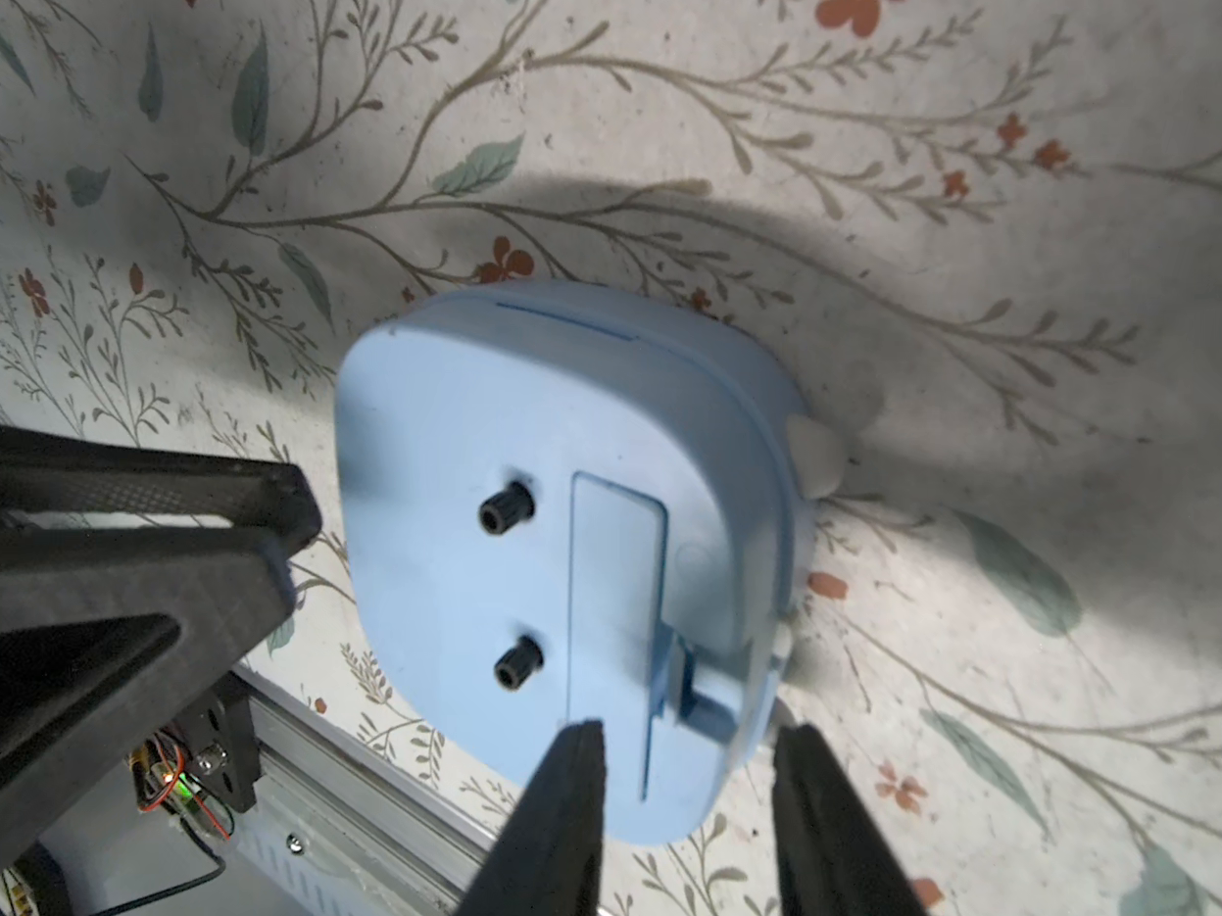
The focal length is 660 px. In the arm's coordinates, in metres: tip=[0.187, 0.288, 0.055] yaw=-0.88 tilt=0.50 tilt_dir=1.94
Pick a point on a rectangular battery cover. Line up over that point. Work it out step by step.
Rectangular battery cover: pixel (611, 560)
Where the gripper would land: (734, 700)
Offset right in the image ≈ -0.020 m
Offset up in the image ≈ 0.019 m
Image right, in the arm's axes = (cos(yaw), sin(yaw)) = (cos(-0.88), sin(-0.88)) = (0.637, -0.771)
Image up, in the arm's axes = (-sin(yaw), cos(yaw)) = (0.771, 0.637)
Move = offset right * image right + offset up * image up = -0.020 * (0.637, -0.771) + 0.019 * (0.771, 0.637) = (0.002, 0.028) m
New position = tip + move = (0.187, 0.288) + (0.002, 0.028) = (0.189, 0.316) m
Length of the move = sqrt(0.002^2 + 0.028^2) = 0.028 m
Lined up to begin with (within 0.02 m)? 0.028 >= 0.02, so no
